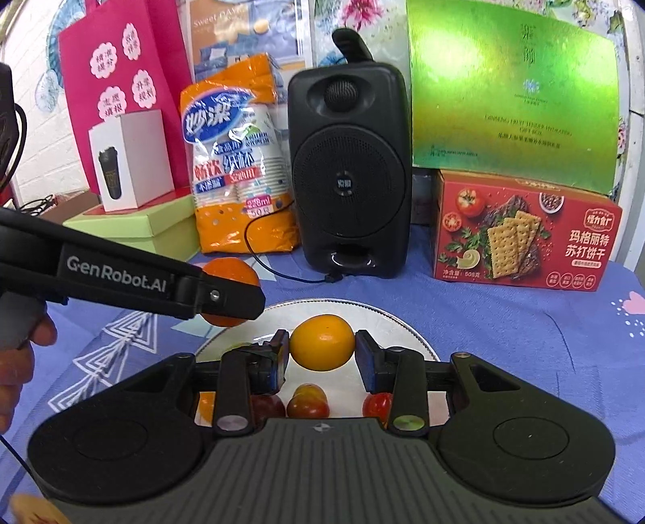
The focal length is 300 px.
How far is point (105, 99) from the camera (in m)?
0.379
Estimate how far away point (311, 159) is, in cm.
28.4
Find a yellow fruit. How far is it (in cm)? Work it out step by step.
Location: (322, 342)
Endpoints: (322, 314), (322, 371)
Apparent span = 371 - 314 = 57 px
True span: about 2.6 cm
Distance = focal length * true span / apparent span = 300 * 2.6 / 57 = 13.7 cm
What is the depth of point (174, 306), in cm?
9.1
